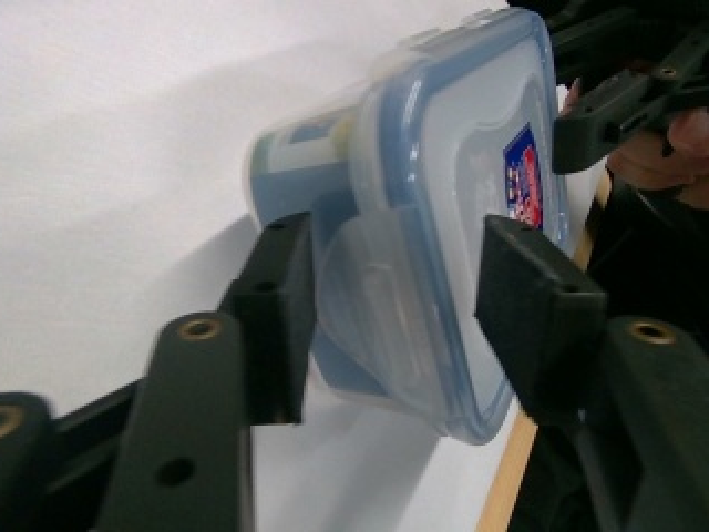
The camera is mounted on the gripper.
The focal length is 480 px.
Figure out whether the spot at pixel (550, 475) or the spot at pixel (417, 196) is nearer the camera.
The spot at pixel (417, 196) is nearer the lens.

Figure out whether the spot at pixel (5, 362) or the spot at pixel (127, 160) is nearer the camera.
The spot at pixel (5, 362) is nearer the lens.

Figure out whether the spot at pixel (103, 191) or the spot at pixel (555, 406) is nearer the camera.
The spot at pixel (555, 406) is nearer the lens.

Quick one: depth of the spot at pixel (91, 140)?
I'd say 13.0 centimetres.

Q: distance between the spot at pixel (550, 475) and the spot at pixel (91, 140)?
Roughly 27.9 centimetres.

